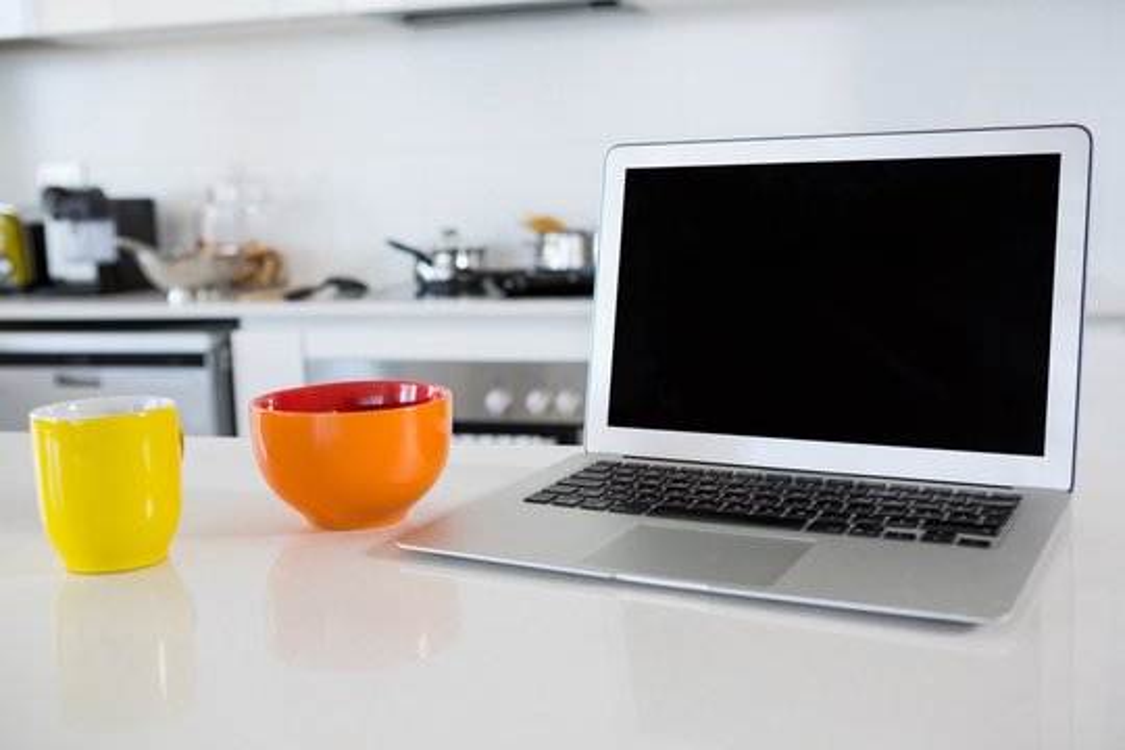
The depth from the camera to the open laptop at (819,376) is 120 cm.
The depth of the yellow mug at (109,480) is 107 cm.
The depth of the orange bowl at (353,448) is 111 cm.
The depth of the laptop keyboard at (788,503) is 112 cm.
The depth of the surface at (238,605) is 102 cm.
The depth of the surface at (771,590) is 98 cm.
